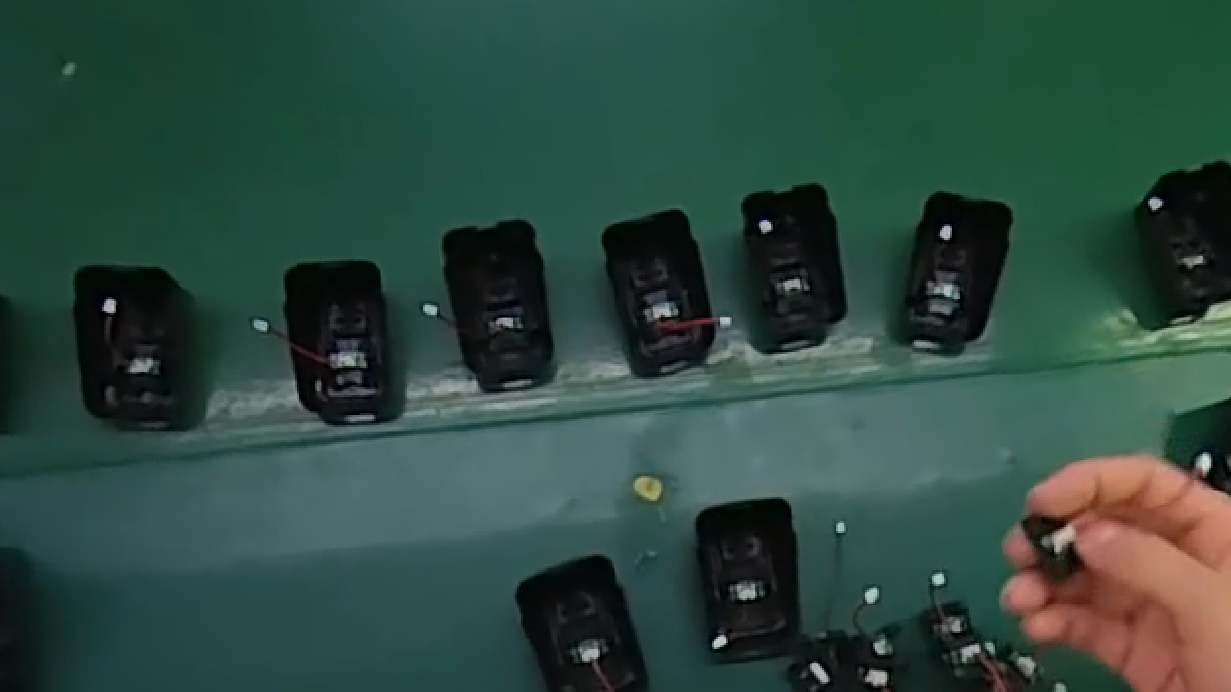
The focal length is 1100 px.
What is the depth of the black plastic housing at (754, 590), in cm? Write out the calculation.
Edge pixels: (739, 501), (758, 659)
Actual span ≈ 7.2 cm
Span in pixels = √((758 - 739)² + (659 - 501)²) = 159 px
Distance = focal length · actual span / span in pixels = 1100 · 7.2 / 159 = 49.8 cm
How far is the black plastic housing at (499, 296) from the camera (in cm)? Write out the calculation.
Edge pixels: (487, 226), (512, 389)
Actual span ≈ 8.0 cm
Span in pixels = √((512 - 487)² + (389 - 226)²) = 165 px
Distance = focal length · actual span / span in pixels = 1100 · 8.0 / 165 = 53.3 cm
